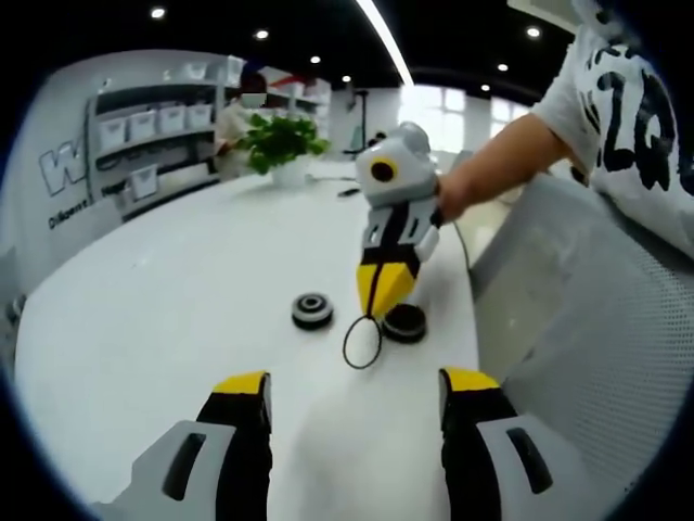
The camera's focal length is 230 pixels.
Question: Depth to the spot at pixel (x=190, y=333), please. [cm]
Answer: The spot at pixel (x=190, y=333) sits about 19.8 cm away.

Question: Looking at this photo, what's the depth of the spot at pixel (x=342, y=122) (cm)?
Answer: Depth: 437.5 cm.

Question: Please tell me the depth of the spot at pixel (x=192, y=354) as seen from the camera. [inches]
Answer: Roughly 6.9 in from the viewpoint.

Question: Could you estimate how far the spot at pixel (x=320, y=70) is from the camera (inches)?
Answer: 137.6 in or so.

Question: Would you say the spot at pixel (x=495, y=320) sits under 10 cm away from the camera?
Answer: No

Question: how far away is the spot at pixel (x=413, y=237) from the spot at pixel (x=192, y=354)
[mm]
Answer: ~241 mm

